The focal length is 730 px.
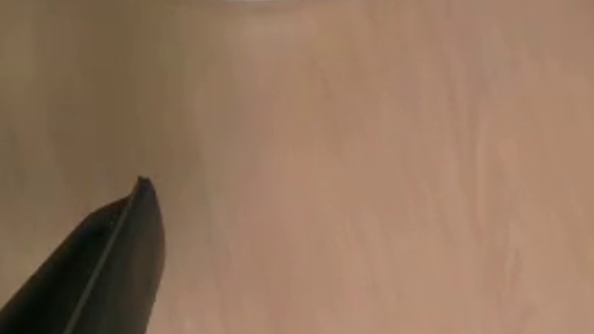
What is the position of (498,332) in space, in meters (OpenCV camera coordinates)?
(0.196, 0.161, 0.689)

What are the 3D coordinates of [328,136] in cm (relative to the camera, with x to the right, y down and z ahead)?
(3.4, -2.9, 73.5)

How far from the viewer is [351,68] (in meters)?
0.756

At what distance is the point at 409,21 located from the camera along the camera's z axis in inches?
30.47

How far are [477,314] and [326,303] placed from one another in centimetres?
14.8

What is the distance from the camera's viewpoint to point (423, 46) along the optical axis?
767 millimetres

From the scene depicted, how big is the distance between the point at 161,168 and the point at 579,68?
443 mm

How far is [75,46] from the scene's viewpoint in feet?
2.452

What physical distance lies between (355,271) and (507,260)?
0.499ft

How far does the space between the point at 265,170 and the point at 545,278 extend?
0.972ft

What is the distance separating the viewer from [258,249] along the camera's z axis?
70.1 cm

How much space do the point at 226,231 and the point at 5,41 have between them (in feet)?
0.906

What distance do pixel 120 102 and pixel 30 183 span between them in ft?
0.367

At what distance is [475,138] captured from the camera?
2.437ft

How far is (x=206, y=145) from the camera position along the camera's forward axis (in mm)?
726

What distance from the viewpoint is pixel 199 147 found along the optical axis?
726 mm

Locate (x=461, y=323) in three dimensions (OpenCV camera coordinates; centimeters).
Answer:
(16.0, 15.1, 69.0)

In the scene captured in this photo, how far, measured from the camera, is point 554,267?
2.328 ft
